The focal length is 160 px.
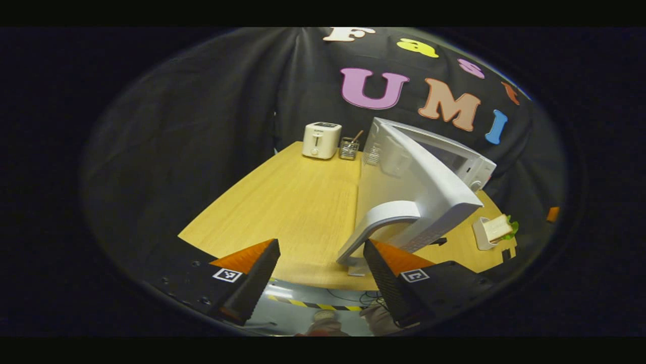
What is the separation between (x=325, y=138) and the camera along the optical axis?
592 millimetres

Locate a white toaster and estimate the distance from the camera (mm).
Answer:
(322, 139), 595 mm

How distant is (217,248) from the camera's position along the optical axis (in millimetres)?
227

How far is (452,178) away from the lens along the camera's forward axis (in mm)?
97

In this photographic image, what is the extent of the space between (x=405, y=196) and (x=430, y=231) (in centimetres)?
5.6

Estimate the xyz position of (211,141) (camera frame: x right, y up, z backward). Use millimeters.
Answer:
(-428, 188, -492)

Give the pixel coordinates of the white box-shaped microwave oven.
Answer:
(469,161)

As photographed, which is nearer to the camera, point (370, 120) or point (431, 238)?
point (431, 238)

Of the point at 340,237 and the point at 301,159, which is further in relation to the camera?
the point at 301,159

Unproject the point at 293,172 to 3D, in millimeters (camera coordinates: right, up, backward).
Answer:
(-95, 44, -527)

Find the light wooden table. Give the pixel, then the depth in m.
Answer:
(292, 202), 0.393 m

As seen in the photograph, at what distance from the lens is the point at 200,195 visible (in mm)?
516

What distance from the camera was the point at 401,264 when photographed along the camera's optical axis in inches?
3.58

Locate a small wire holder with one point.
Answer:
(348,148)

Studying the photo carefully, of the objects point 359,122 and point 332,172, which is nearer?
point 332,172

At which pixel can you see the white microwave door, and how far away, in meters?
(424, 182), 0.113 meters

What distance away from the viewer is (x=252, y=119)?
648 mm

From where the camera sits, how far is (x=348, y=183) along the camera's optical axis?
20.69 inches

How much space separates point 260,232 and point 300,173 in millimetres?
290

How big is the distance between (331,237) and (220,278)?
26.7 cm

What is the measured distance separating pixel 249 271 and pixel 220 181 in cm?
66.3

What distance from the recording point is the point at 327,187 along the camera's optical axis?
1.584ft
